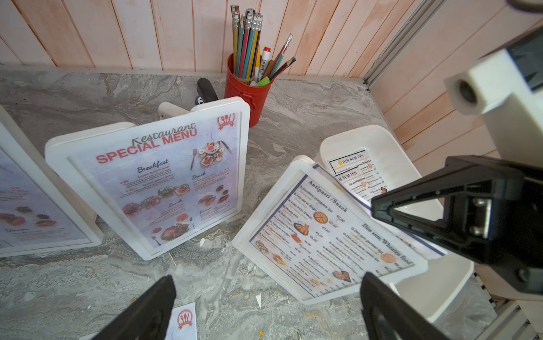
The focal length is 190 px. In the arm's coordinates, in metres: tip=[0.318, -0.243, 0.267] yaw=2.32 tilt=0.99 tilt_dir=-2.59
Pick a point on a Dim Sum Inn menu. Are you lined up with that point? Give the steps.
Dim Sum Inn menu: pixel (329, 235)
Spot straight below the gripper: (222, 281)
Error right in the image: about 0.100 m
Error up in the image: about 0.043 m
Image right, in the arm's axes = (cos(yaw), sin(yaw)) = (cos(2.32), sin(2.32)) = (-0.681, 0.732)
Image up, in the arm's axes = (-sin(yaw), cos(yaw)) = (-0.732, -0.681)
Move = error right * image right + error up * image up = 0.100 * (-0.681, 0.732) + 0.043 * (-0.732, -0.681) = (-0.100, 0.044) m
Goal = tip + move = (0.318, -0.243) + (-0.100, 0.044) = (0.218, -0.199) m
Length of the move = sqrt((-0.100)^2 + 0.044^2) = 0.109 m
Lined up (within 0.02 m)? 0.109 >= 0.02, so no
